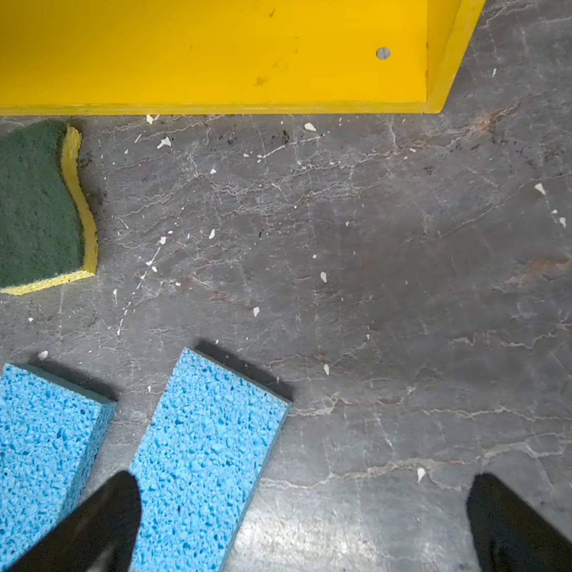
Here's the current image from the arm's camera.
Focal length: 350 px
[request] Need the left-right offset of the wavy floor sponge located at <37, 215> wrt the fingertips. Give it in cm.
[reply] Approximately 18.8 centimeters to the left.
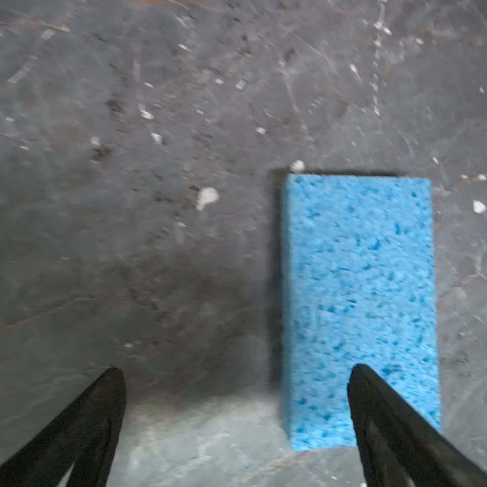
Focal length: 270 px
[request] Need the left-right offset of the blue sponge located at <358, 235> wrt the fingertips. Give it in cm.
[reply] Approximately 5.9 centimeters to the right.
